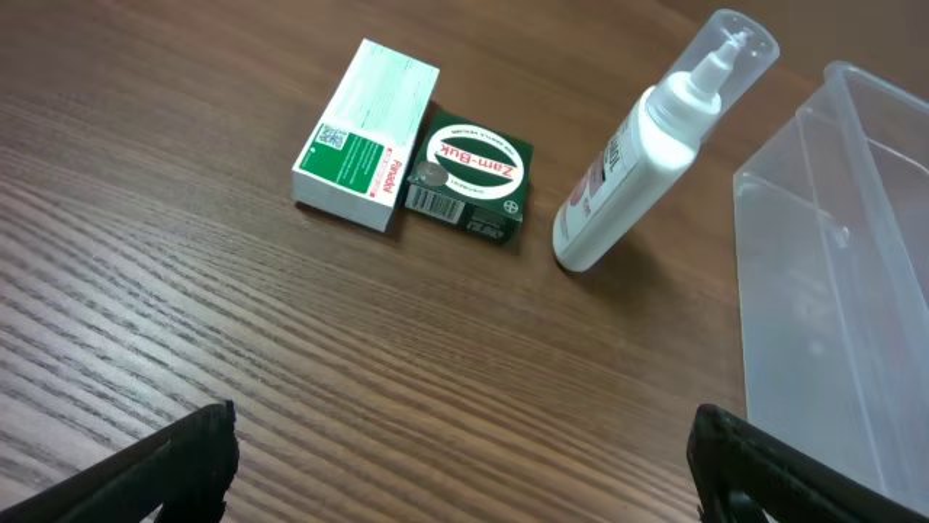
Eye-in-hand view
To avoid the white spray bottle, the gripper should sidestep left.
The container seen at (833, 180) is placed, relative to the green Zam-Buk box seen at (469, 175), to the right in this shot.
To reach the white-and-green box seen at (353, 160), the container seen at (833, 180) would have to move horizontally in the image, toward the left.
